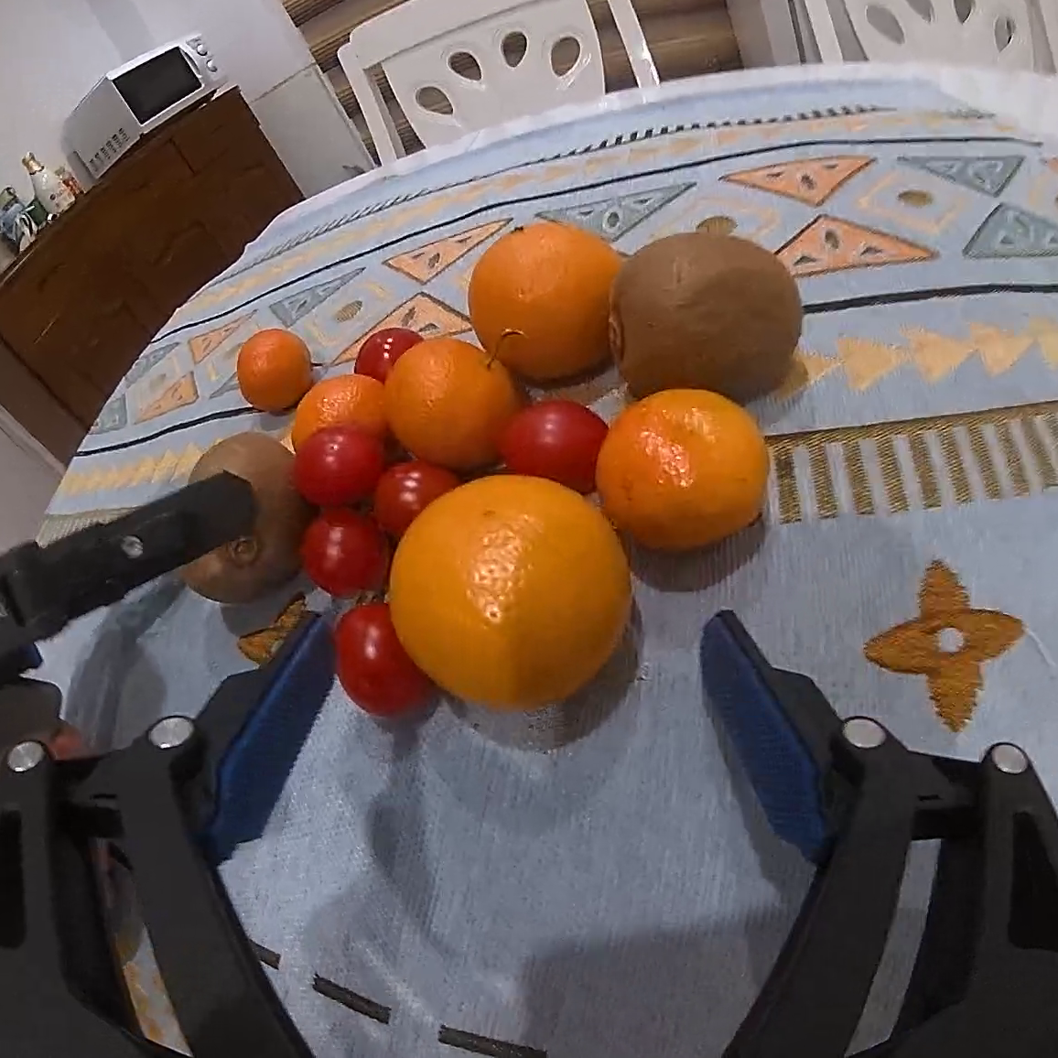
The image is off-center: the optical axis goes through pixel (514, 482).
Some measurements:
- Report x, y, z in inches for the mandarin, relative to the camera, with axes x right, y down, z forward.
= (1.5, 0.0, 5.0)
